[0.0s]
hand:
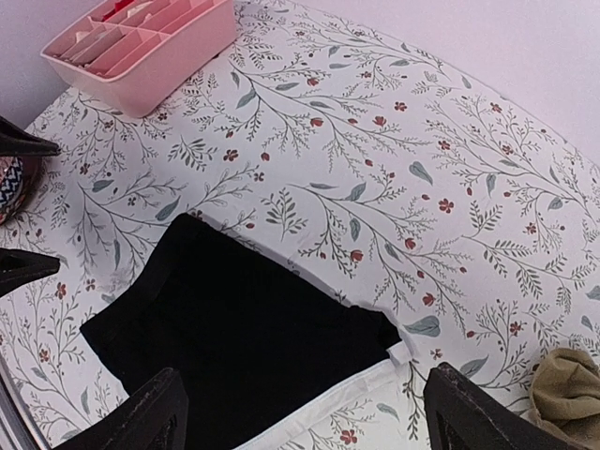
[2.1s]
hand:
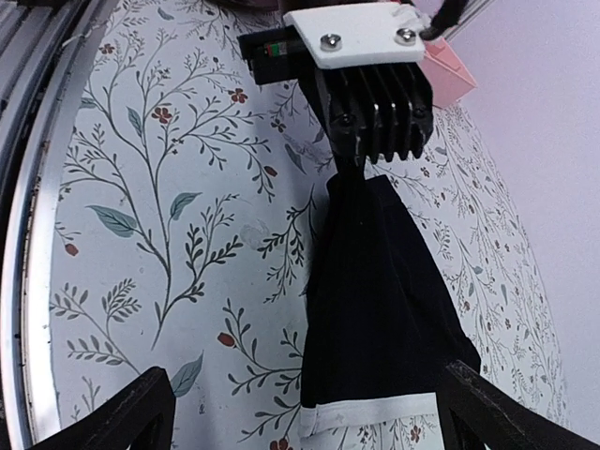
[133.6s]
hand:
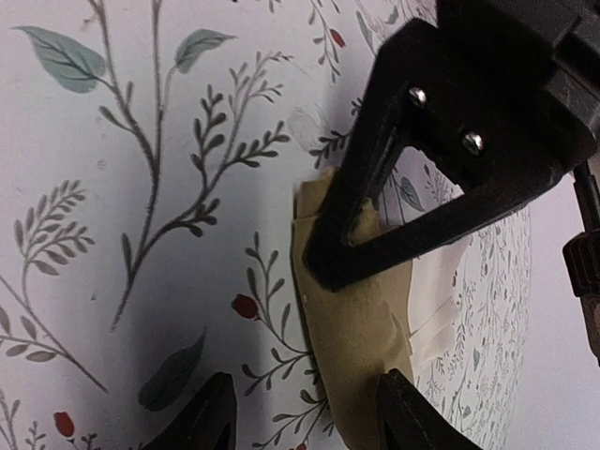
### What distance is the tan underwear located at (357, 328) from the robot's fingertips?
0.025 m

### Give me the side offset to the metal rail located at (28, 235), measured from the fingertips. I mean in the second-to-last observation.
Left 0.156 m

